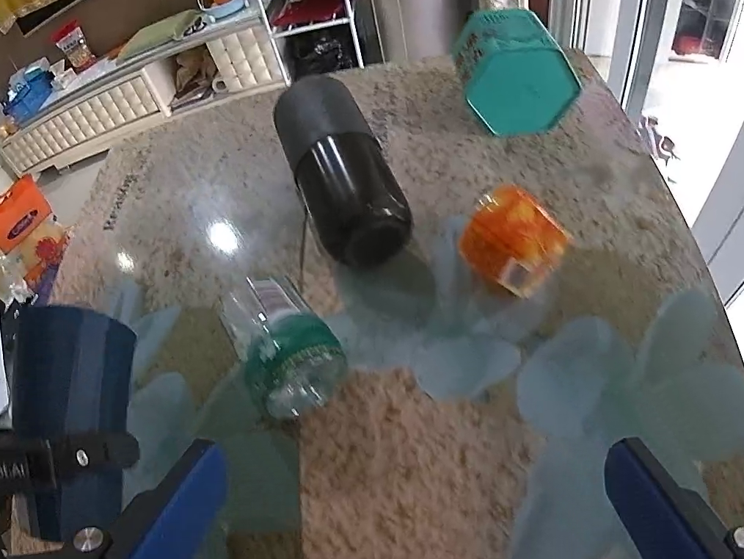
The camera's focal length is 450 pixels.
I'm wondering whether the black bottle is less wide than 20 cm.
yes
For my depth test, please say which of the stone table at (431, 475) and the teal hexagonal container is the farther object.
the teal hexagonal container
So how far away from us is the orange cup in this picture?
roughly 27.4 cm
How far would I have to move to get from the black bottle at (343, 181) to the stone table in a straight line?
roughly 20.5 cm
